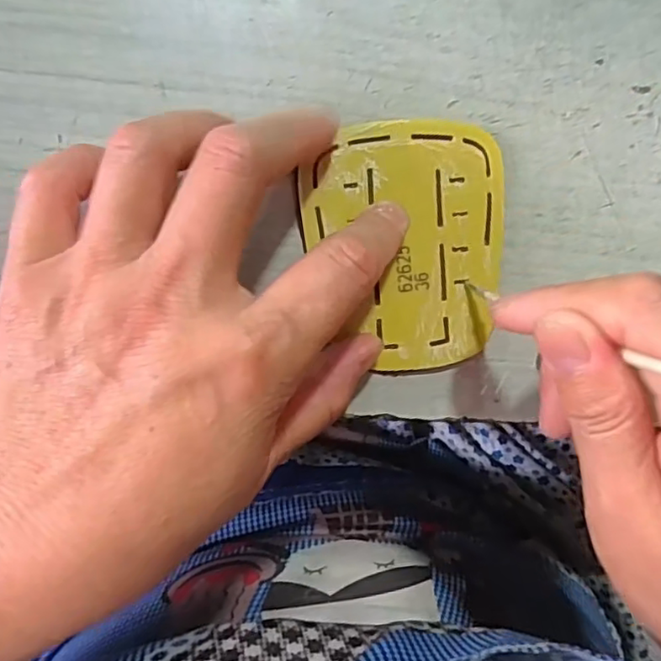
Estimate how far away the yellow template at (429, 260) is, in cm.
21.3
